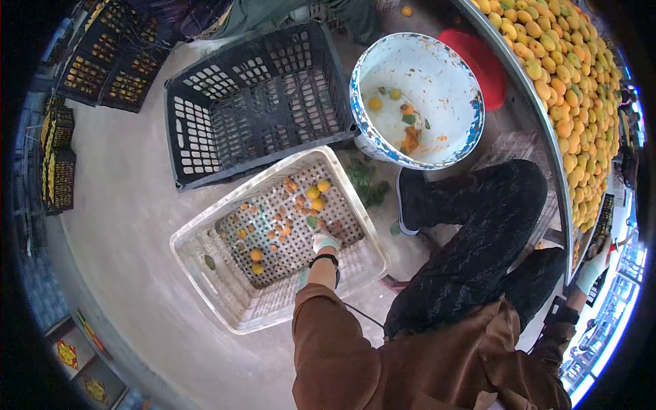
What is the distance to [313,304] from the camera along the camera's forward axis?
319mm

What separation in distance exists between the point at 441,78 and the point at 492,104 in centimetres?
47.9

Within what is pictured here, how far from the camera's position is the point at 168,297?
74.1cm

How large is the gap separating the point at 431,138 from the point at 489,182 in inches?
12.57

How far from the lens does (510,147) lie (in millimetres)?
571

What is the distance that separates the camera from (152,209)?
678 millimetres

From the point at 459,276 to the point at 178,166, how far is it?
0.70m

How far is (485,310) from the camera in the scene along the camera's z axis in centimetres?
28.1

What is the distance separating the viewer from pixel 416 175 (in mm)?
647

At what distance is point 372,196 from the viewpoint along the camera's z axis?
72.0cm

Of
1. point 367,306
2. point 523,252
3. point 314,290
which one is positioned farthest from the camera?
point 367,306

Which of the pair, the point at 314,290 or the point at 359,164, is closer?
the point at 314,290

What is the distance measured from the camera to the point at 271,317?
50.5 cm

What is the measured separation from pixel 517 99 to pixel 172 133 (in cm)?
139.9

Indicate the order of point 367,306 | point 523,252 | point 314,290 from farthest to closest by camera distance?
point 367,306
point 523,252
point 314,290

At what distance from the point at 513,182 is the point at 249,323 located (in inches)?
29.38

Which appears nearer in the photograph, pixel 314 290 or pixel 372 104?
pixel 314 290

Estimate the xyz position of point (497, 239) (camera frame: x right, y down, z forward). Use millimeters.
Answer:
(291, 79, 280)

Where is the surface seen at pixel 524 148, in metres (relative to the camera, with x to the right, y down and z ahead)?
(0.667, -0.161, 0.484)

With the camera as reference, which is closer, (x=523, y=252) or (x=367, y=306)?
(x=523, y=252)

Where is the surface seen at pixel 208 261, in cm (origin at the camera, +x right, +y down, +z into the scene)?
(-39.6, 21.3, 56.5)

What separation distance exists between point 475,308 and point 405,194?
17.22 inches

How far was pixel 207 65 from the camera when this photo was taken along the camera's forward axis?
0.41 metres
